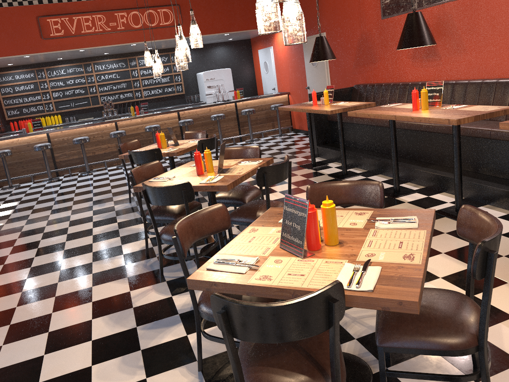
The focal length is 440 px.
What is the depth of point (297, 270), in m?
1.853
